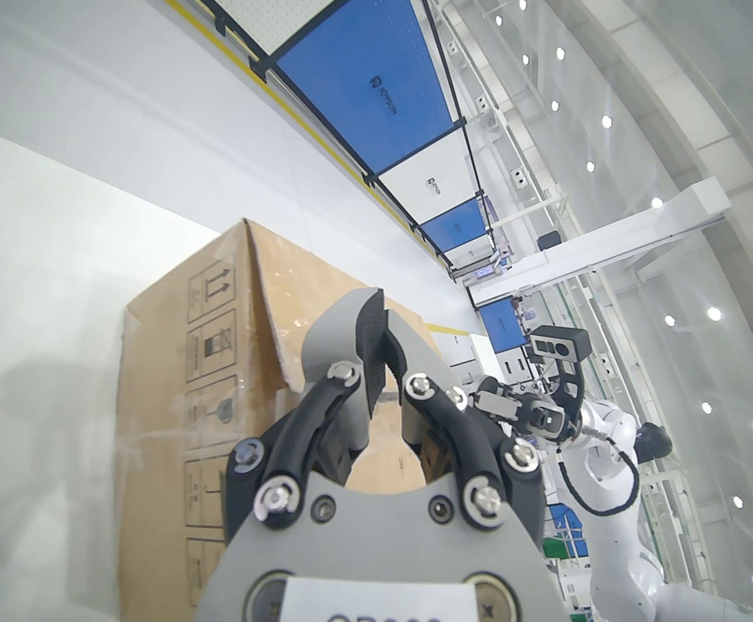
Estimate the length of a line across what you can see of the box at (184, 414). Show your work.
Real size ≈ 22.9 cm
Edges: (119, 540), (277, 235)
Size in pixels = sqrt((277 - 119)^2 + (540 - 235)^2) = 343 px
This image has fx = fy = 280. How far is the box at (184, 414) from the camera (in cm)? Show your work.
Distance = focal length * real size / size in pixels = 280 * 22.9 / 343 = 18.7 cm
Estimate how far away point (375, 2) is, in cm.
158.4
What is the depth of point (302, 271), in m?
0.204
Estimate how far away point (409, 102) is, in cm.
230.5
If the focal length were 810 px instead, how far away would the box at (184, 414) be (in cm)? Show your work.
Distance = focal length * real size / size in pixels = 810 * 22.9 / 343 = 54.1 cm
